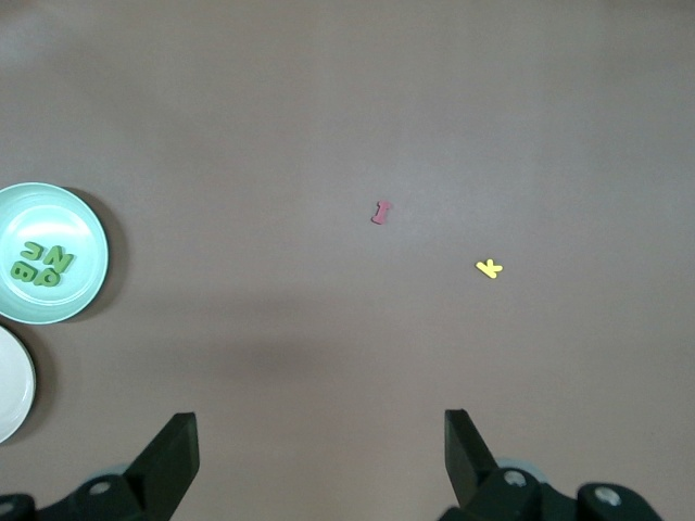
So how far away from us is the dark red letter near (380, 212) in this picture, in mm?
Around 606 millimeters
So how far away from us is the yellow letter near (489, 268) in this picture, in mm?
Around 609 millimeters
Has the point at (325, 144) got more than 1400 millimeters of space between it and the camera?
No
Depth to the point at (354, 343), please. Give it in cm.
Around 61.9 centimeters
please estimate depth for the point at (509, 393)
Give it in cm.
Around 62.5 centimeters
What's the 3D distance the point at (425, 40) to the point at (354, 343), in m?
Around 0.449 meters
